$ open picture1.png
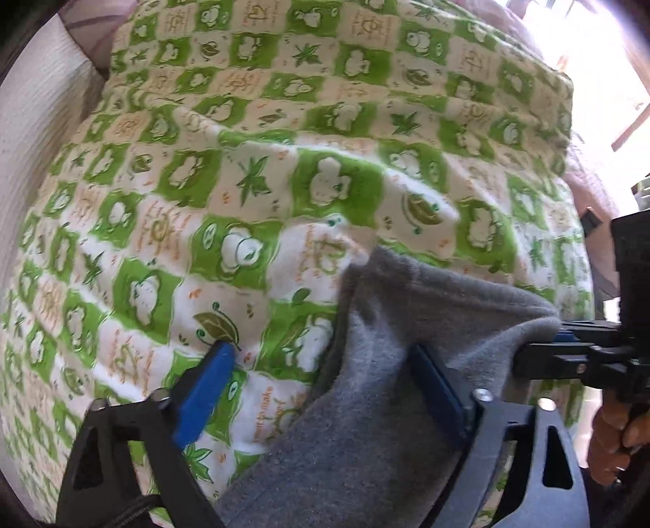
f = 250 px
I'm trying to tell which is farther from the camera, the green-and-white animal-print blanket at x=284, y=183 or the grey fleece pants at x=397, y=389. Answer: The green-and-white animal-print blanket
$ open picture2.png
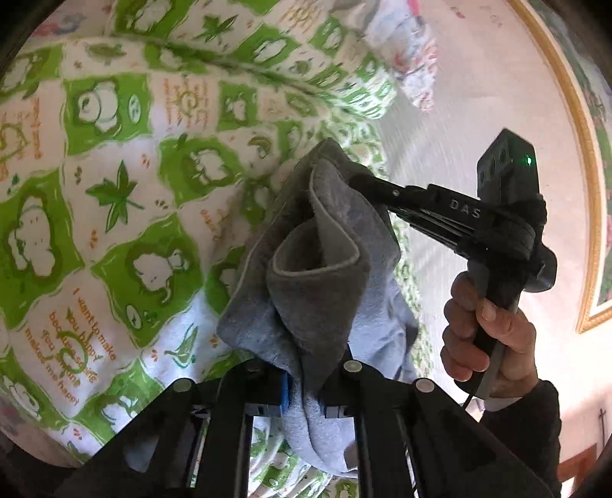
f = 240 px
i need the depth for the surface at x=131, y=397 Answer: 6 centimeters
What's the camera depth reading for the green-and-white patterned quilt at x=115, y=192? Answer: 7 centimeters
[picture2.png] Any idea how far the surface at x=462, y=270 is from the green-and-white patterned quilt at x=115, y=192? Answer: 64 centimeters
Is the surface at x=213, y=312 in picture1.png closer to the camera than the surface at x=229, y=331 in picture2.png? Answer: No
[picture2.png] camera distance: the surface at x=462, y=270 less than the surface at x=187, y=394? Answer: No
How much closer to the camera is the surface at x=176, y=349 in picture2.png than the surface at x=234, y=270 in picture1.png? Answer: 3 centimeters
